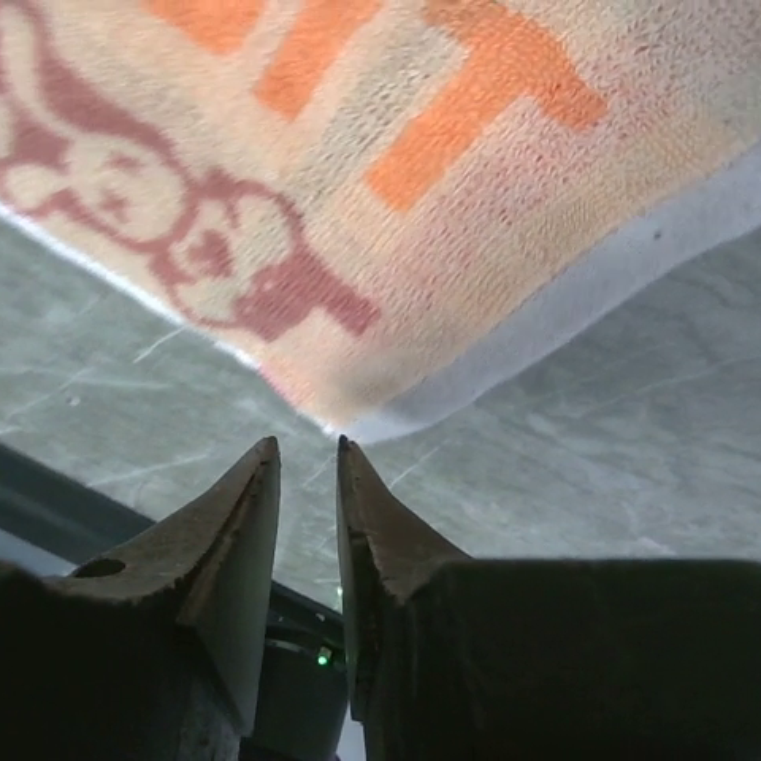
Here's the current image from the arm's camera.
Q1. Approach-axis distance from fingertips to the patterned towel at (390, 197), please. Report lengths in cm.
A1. 2.9 cm

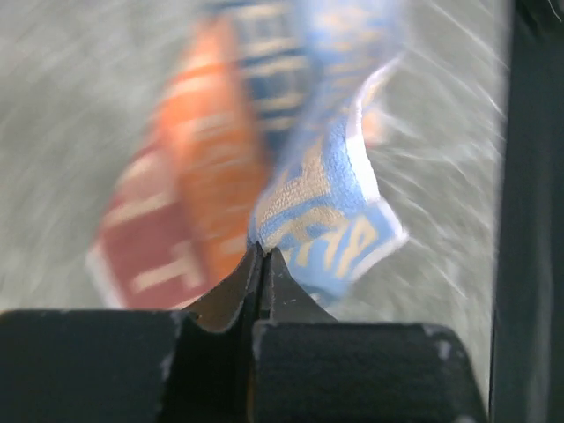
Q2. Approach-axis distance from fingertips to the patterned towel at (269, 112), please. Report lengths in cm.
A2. 14.9 cm

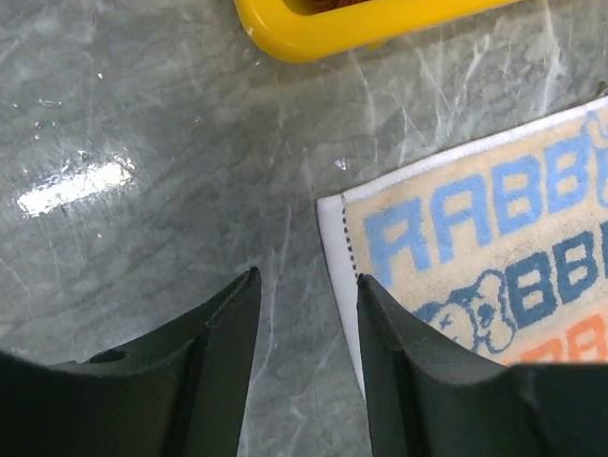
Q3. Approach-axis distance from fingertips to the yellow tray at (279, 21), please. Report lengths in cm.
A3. 4.8 cm

